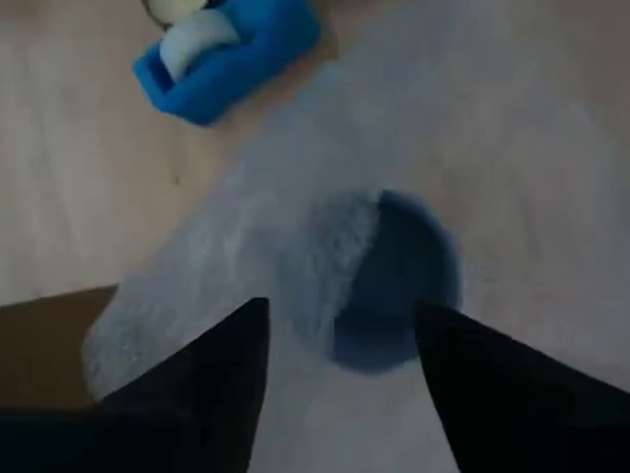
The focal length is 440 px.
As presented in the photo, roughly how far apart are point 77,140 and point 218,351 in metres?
0.359

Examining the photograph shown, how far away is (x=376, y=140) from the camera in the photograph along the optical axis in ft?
0.964

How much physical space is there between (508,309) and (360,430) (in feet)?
0.423

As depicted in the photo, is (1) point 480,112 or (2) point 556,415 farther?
(1) point 480,112

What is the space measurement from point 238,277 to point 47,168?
0.676ft

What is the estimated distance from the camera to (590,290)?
261 mm

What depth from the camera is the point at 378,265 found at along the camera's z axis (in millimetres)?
293

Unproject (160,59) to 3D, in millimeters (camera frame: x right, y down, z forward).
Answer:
(-101, -115, 281)

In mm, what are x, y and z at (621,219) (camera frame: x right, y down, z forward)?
(177, -10, 256)

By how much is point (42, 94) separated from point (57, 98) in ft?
0.057

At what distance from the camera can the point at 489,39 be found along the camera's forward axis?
27.4 centimetres

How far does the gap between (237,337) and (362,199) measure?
0.738ft

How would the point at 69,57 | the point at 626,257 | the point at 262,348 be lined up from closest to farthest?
the point at 262,348
the point at 626,257
the point at 69,57

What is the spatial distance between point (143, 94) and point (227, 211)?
4.77 inches

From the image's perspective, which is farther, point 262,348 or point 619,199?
point 619,199

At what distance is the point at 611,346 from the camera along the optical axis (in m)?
0.258

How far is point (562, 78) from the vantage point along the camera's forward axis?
0.864ft

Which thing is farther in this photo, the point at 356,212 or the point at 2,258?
the point at 2,258

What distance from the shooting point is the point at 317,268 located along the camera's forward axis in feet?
1.000

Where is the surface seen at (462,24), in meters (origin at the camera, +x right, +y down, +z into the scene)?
(0.093, -0.133, 0.278)

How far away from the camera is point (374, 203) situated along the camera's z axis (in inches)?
11.54

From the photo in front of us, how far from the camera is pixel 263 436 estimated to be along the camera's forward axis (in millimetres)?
321

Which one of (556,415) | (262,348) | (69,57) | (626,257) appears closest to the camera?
(556,415)
